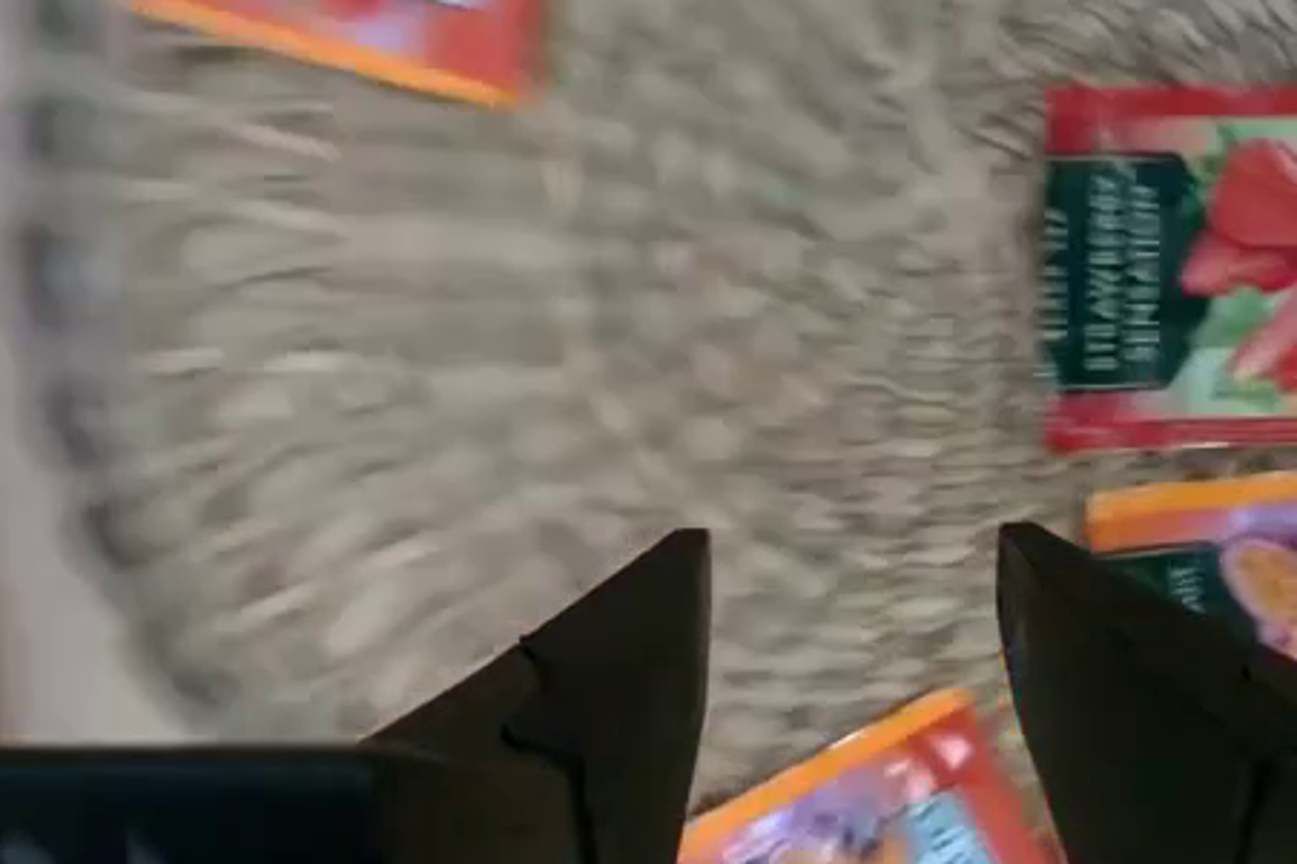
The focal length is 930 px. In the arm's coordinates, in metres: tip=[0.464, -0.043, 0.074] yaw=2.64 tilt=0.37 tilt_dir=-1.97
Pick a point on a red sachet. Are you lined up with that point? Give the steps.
Red sachet: pixel (1258, 259)
Going straight down, the gripper lands at: (842, 517)
Offset right in the picture ≈ 0.074 m
Offset up in the picture ≈ 0.048 m
Picture right, in the arm's axes = (cos(yaw), sin(yaw)) = (cos(2.64), sin(2.64)) = (-0.877, 0.481)
Picture up, in the arm's axes = (-sin(yaw), cos(yaw)) = (-0.481, -0.877)
Move = offset right × picture right + offset up × picture up = 0.074 × (-0.877, 0.481) + 0.048 × (-0.481, -0.877) = (-0.088, -0.007) m
Target = tip + move = (0.464, -0.043) + (-0.088, -0.007) = (0.376, -0.050) m
Distance to move = √((-0.088)² + (-0.007)²) = 0.088 m
Lined up (within 0.02 m)? 0.088 ≥ 0.02, so no
